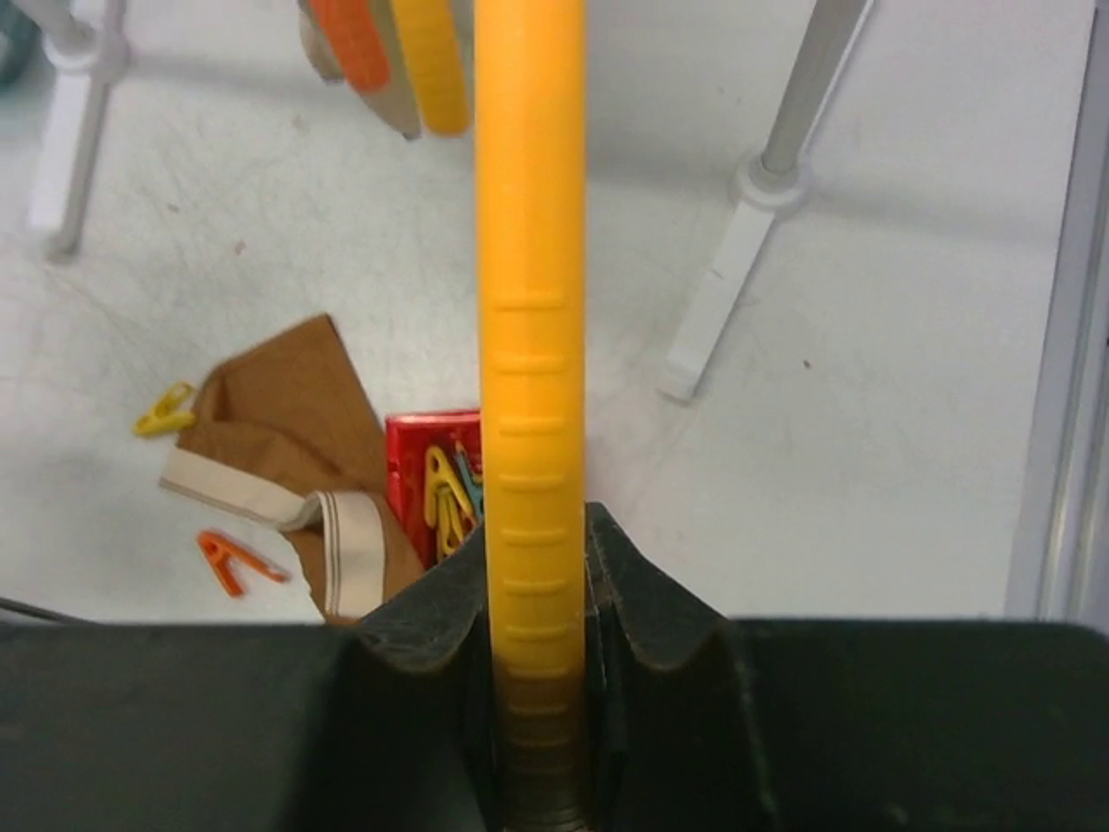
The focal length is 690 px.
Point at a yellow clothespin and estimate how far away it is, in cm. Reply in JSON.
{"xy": [165, 413], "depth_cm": 55.0}
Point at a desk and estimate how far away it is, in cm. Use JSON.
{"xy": [903, 399], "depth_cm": 50.9}
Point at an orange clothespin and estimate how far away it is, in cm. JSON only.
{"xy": [215, 546], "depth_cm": 53.3}
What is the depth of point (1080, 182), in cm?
52.7
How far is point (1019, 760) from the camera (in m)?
0.032
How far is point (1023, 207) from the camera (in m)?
0.520
